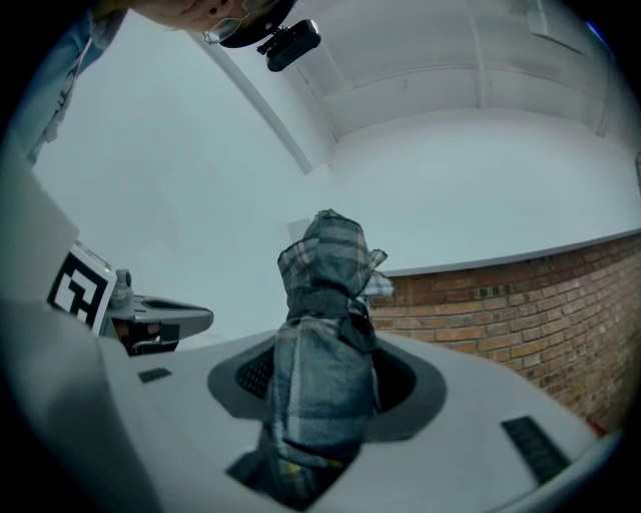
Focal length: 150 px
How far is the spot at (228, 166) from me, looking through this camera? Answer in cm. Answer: approx. 50.8 cm
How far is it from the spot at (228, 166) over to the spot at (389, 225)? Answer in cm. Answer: approx. 78.9 cm
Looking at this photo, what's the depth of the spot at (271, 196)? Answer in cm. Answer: approx. 72.1 cm
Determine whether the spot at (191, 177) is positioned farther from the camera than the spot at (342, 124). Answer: no
